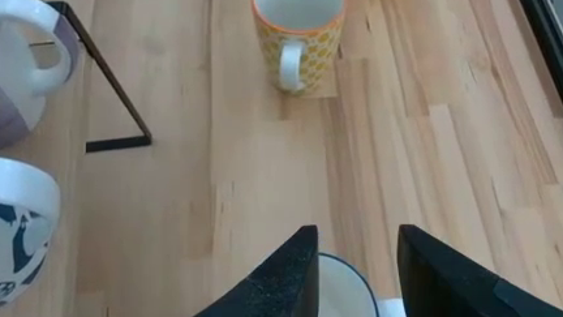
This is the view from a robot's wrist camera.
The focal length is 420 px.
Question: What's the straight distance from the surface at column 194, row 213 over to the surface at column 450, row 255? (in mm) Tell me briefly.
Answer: Roughly 342 mm in a straight line.

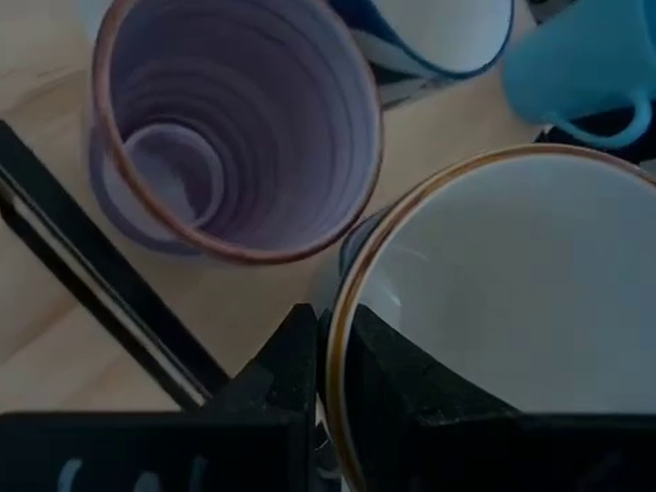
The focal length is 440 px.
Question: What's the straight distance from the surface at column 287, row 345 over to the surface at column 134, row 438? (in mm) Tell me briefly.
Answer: Roughly 47 mm in a straight line.

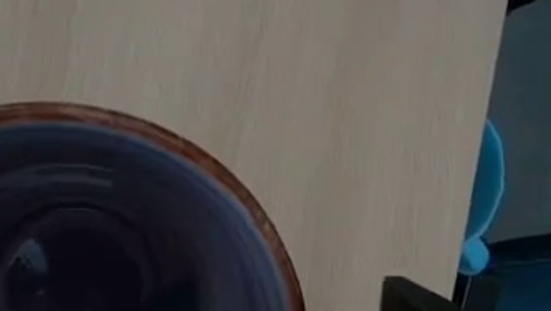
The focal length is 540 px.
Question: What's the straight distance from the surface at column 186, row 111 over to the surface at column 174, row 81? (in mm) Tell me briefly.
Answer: Roughly 11 mm in a straight line.

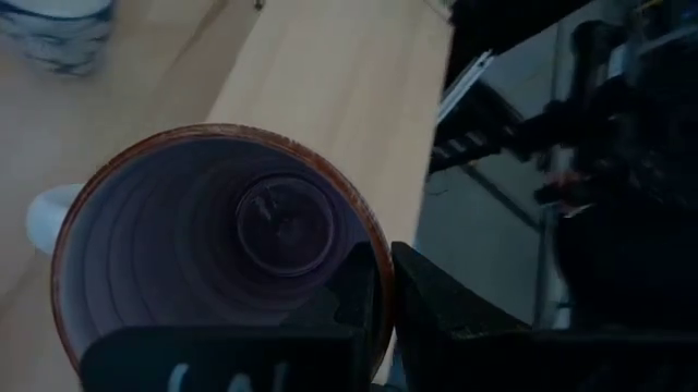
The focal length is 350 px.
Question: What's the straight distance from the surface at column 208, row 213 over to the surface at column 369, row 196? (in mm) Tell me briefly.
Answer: Roughly 178 mm in a straight line.

